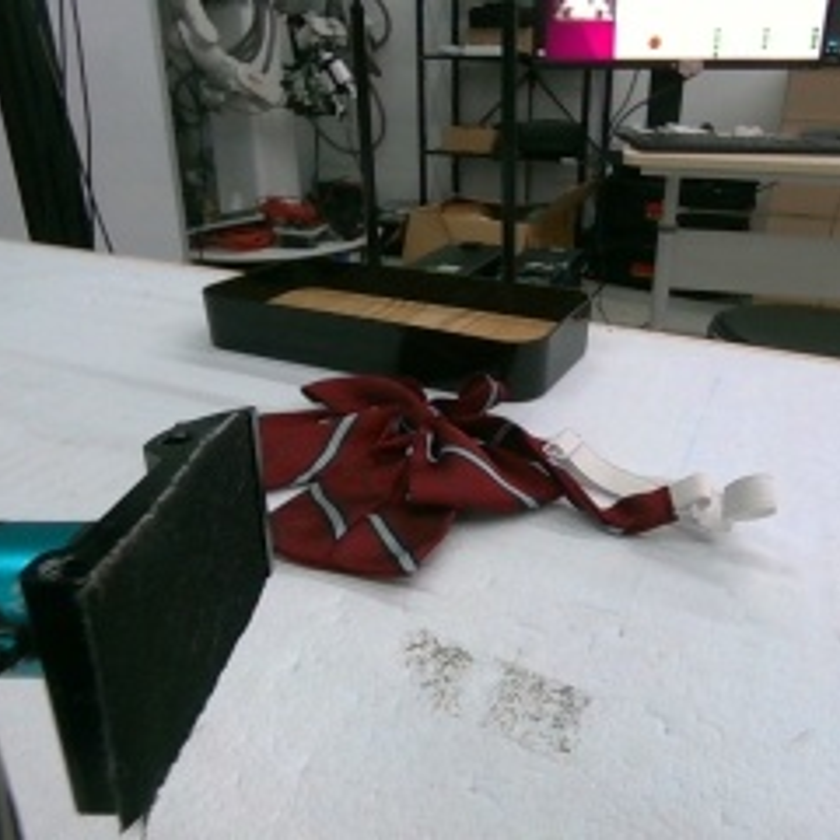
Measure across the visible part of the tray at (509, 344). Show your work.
True size: about 20.1 cm
Opposite edges: (203, 302), (582, 348)
Apparent size = sqrt((582 - 203)^2 + (348 - 302)^2) = 382 px
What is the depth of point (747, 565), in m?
0.241
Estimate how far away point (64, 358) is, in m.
0.398
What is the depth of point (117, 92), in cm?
221.3
